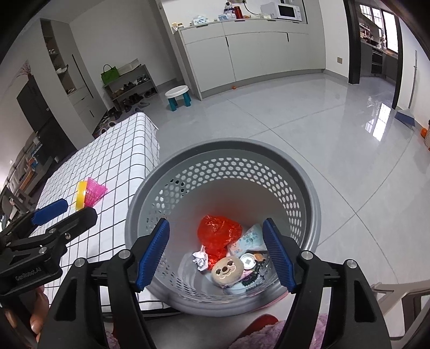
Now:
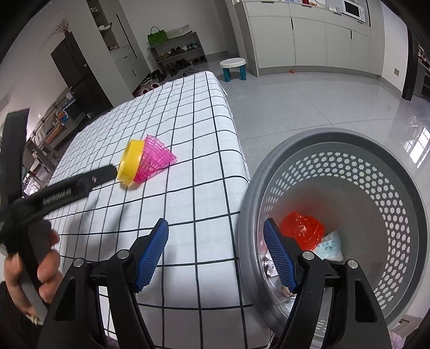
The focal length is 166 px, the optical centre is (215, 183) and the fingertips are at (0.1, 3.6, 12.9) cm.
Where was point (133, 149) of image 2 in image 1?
[80, 187]
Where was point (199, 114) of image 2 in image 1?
[123, 155]
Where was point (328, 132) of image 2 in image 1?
[205, 143]
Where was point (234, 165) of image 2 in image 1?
[135, 188]
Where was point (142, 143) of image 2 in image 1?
[85, 183]
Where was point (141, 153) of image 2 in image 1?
[85, 189]
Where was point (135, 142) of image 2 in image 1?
[81, 183]
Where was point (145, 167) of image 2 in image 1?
[89, 198]
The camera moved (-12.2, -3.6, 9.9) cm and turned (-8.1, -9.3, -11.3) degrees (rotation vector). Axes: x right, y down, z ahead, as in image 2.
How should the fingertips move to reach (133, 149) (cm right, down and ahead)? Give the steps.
In image 1: (80, 187)
Lens distortion: too large to triangulate
Depth ≈ 20.9 cm
Right of the camera ≈ -11.5 cm
Down from the camera ≈ -4.7 cm
From the fingertips = (right, down, depth) − fingertips = (-11.5, -4.7, 20.9) − (0.1, 3.6, 12.9) = (-11.6, -8.3, 8.0) cm
Between the fingers? no
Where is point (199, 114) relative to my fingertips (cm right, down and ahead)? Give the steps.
In image 1: (123, 155)
Lens distortion: too large to triangulate
Depth ≈ 30.2 cm
Right of the camera ≈ -3.3 cm
Down from the camera ≈ -13.4 cm
From the fingertips = (right, down, depth) − fingertips = (-3.3, -13.4, 30.2) − (0.1, 3.6, 12.9) = (-3.4, -17.0, 17.3) cm
Between the fingers? no
